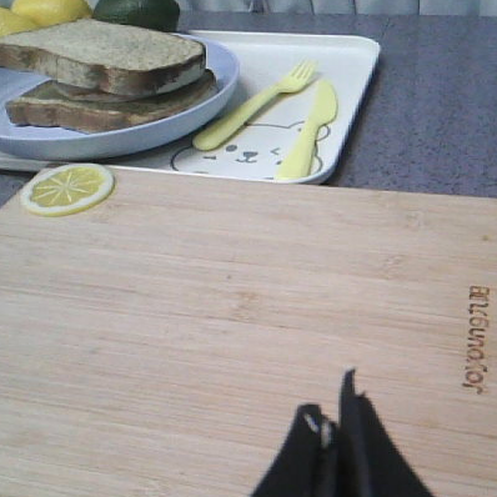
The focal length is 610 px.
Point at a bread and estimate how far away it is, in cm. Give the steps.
Location: (124, 60)
Edge pixels: (4, 36), (200, 75)
Span in the image = √((200 − 4)² + (75 − 36)²) = 200 px
Real span ≈ 14.9 cm
Distance from the camera = focal length × real span ÷ span in the image = 610 × 14.9 ÷ 200 = 45.4 cm
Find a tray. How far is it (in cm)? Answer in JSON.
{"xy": [346, 58], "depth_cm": 58.9}
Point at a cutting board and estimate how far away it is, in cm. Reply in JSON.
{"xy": [130, 347], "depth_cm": 30.1}
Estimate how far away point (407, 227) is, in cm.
36.2
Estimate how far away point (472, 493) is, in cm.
23.5
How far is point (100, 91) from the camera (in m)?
0.464
